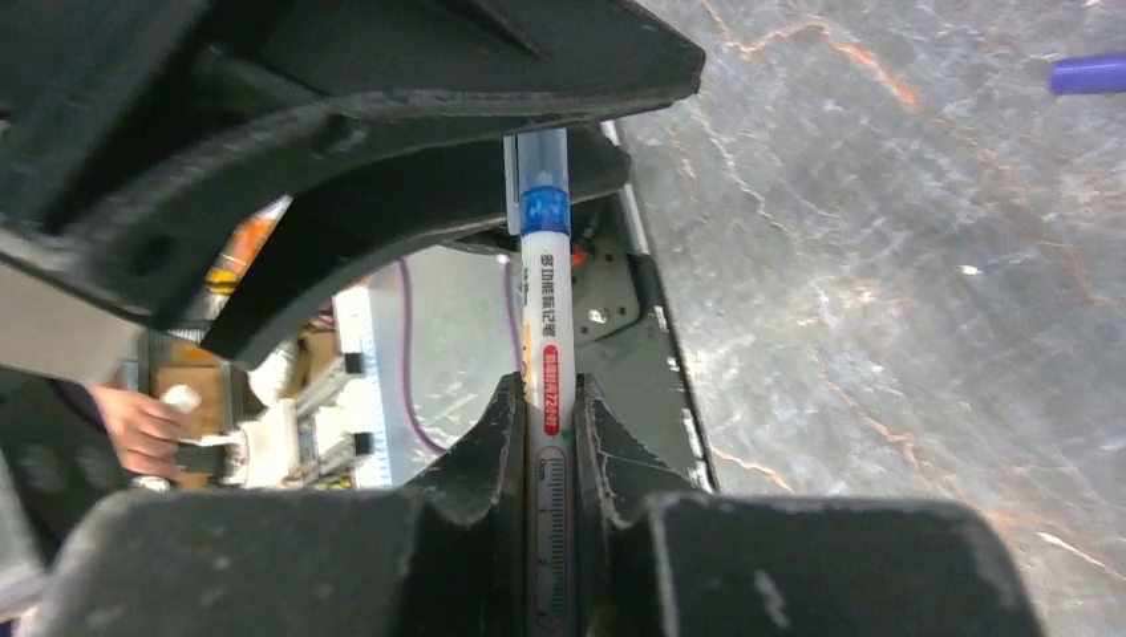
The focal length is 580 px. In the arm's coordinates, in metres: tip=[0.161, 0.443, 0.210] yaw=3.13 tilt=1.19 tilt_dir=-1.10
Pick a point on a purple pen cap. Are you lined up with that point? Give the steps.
Purple pen cap: at (1081, 73)
Going straight down, the gripper lands at: (864, 374)
Gap right in the picture ≈ 0.087 m
Gap up in the picture ≈ 0.114 m
Picture right, in the arm's axes = (cos(yaw), sin(yaw)) = (cos(3.13), sin(3.13)) = (-1.000, 0.012)
Picture up, in the arm's axes = (-sin(yaw), cos(yaw)) = (-0.012, -1.000)
Move = gap right × picture right + gap up × picture up = 0.087 × (-1.000, 0.012) + 0.114 × (-0.012, -1.000) = (-0.088, -0.113) m
New position = tip + move = (0.161, 0.443) + (-0.088, -0.113) = (0.073, 0.330) m
Length of the move = √((-0.088)² + (-0.113)²) = 0.143 m
Lined up (within 0.02 m)? 0.143 ≥ 0.02, so no
